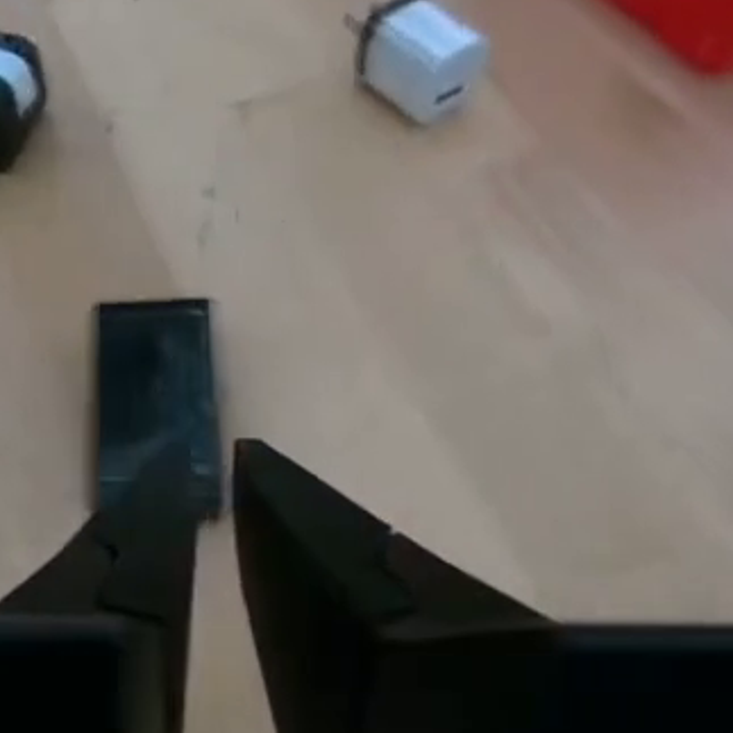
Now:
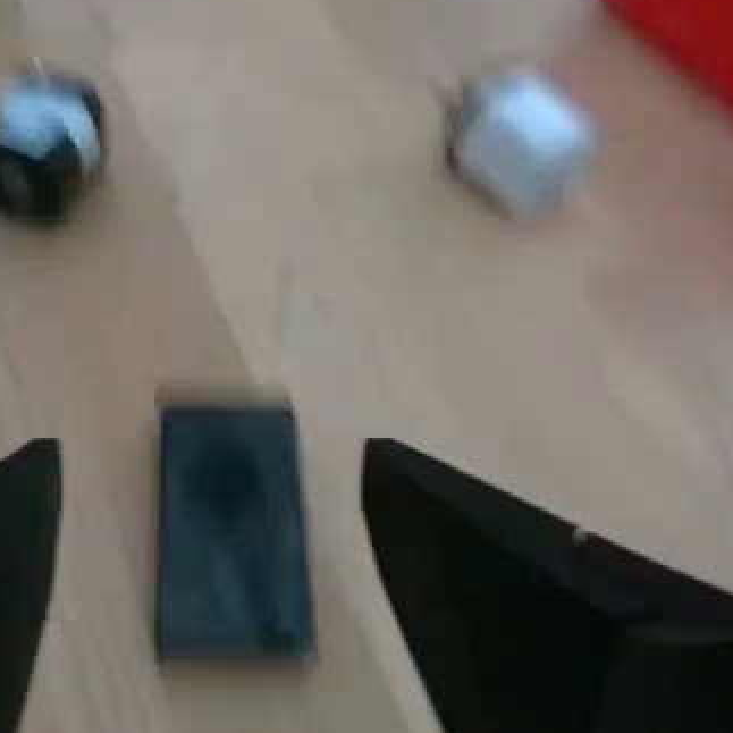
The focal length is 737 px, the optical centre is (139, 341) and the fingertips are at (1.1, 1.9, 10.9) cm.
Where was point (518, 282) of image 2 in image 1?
[420, 182]
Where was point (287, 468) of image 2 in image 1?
[201, 350]
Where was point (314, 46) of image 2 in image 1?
out of view
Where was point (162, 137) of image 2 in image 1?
[98, 77]
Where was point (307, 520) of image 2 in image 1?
[225, 396]
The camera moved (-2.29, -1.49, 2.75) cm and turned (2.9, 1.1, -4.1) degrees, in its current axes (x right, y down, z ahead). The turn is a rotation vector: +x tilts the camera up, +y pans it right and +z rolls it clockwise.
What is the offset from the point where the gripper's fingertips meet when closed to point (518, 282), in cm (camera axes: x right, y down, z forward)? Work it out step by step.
In image 1: (420, 182)
Lens distortion: small
Without the rotation = (420, 182) rotated by (-2.9, -1.1, 4.1) degrees = (411, 241)
Shift in x = 411 - 518 = -107 px
Pixels from centre = 411 - 139 = 272 px
Depth = (focal length * move right - pixels from centre * move ahead) / shift = (737 * (-2.29) - 272 * 2.75) / (-107) = (-1687.73 - 748) / (-107) = -2435.73 / (-107) = 22.8 cm
Right of the camera = (x - centre x) * depth / focal length = (518 - 139) * 22.8 / 737 = 11.7 cm
Down from the camera = (y - centre y) * depth / focal length = (282 - 341) * 22.8 / 737 = -1.8 cm
From the fingertips = (right, down, depth) - fingertips = (11.7, -1.8, 22.8) - (1.1, 1.9, 10.9) = (10.6, -3.7, 11.9) cm
Would the fingertips close on that exact spot? no
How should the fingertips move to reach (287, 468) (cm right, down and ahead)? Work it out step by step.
In image 1: (201, 350)
Lens distortion: small
Without the rotation = (201, 350) rotated by (-2.9, -1.1, 4.1) degrees = (185, 391)
Shift in x = 185 - 287 = -102 px
Pixels from centre = 185 - 139 = 46 px
Depth = (focal length * move right - pixels from centre * move ahead) / shift = (737 * (-2.29) - 46 * 2.75) / (-102) = (-1687.73 - 126.5) / (-102) = -1814.23 / (-102) = 17.8 cm
Right of the camera = (x - centre x) * depth / focal length = (287 - 139) * 17.8 / 737 = 3.6 cm
Down from the camera = (y - centre y) * depth / focal length = (468 - 341) * 17.8 / 737 = 3.1 cm
From the fingertips = (right, down, depth) - fingertips = (3.6, 3.1, 17.8) - (1.1, 1.9, 10.9) = (2.5, 1.2, 6.9) cm
Would the fingertips close on that exact spot? no
